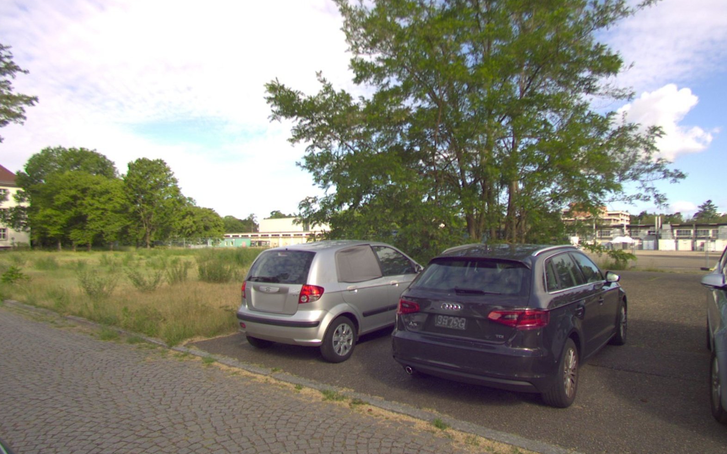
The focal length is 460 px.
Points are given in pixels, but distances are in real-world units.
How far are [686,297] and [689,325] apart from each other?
3791mm

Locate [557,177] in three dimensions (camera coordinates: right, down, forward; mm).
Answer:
(4836, -1196, 11391)

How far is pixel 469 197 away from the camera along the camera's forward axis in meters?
10.5

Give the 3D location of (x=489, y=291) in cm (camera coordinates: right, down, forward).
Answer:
(111, 55, 401)

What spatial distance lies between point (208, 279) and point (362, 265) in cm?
1120

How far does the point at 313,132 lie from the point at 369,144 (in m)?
1.40

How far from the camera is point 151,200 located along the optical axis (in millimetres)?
54612

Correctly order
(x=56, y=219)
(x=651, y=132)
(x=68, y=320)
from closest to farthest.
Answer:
(x=68, y=320), (x=651, y=132), (x=56, y=219)

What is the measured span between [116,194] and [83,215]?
25.5 feet

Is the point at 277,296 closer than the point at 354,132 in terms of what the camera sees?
Yes

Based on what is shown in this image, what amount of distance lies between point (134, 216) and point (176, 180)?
20.9 ft

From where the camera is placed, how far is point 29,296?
12475mm

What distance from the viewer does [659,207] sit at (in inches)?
560

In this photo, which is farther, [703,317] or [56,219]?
[56,219]

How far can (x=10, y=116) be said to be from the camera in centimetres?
5161

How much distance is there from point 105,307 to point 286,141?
5029 millimetres

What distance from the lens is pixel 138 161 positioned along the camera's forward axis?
2200 inches

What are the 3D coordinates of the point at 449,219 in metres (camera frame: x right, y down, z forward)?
(1.70, -0.14, 9.11)

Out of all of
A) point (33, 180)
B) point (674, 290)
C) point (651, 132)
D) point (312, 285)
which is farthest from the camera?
point (33, 180)

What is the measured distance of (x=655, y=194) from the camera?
14.1m

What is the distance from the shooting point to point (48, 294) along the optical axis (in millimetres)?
12048

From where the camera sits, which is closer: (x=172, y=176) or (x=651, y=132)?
(x=651, y=132)

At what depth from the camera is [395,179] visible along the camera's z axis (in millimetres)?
10681
